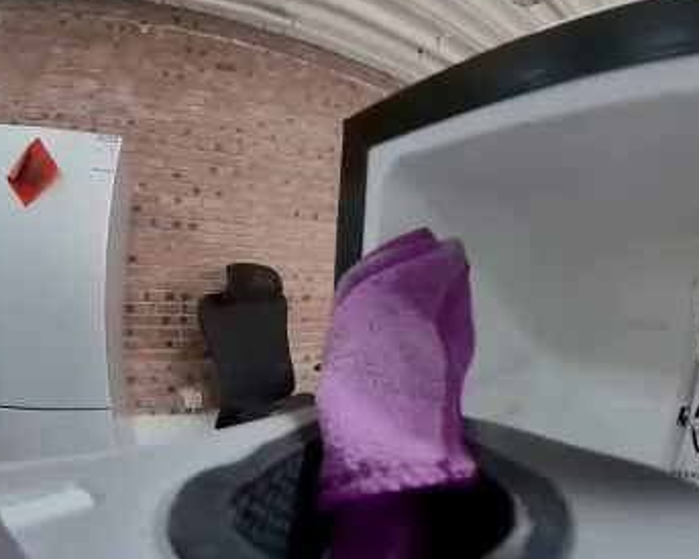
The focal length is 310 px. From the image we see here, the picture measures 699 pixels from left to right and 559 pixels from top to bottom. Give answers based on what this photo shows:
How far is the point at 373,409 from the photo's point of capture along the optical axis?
0.08m

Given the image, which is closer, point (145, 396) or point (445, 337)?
point (445, 337)

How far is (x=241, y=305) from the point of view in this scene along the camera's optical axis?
126.7cm

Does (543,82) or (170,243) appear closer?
(543,82)

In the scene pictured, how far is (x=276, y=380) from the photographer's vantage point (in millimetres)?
1321

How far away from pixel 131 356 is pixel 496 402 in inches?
61.93

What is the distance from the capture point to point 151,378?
1.32m

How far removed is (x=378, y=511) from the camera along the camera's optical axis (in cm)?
7.4

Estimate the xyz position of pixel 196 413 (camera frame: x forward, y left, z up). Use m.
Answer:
(1.421, 0.767, -0.671)

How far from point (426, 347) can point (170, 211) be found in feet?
5.02

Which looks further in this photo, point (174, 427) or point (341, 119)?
point (341, 119)

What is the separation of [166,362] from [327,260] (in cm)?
96.7

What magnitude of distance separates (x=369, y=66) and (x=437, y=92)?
2065 millimetres

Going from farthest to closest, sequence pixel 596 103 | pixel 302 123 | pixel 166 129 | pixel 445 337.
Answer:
pixel 302 123
pixel 166 129
pixel 445 337
pixel 596 103

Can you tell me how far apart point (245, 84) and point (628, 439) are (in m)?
1.84

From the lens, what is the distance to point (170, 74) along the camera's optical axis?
122.1cm

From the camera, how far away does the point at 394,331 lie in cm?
9.2

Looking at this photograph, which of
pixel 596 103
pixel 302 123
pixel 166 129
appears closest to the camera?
pixel 596 103

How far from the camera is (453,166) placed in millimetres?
108

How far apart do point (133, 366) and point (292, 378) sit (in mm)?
755

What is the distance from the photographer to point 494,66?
7.6 centimetres

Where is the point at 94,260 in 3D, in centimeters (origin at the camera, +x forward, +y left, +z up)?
(74.5, 72.1, 4.4)

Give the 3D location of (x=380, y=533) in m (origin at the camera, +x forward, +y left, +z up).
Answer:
(0.075, -0.007, -0.073)
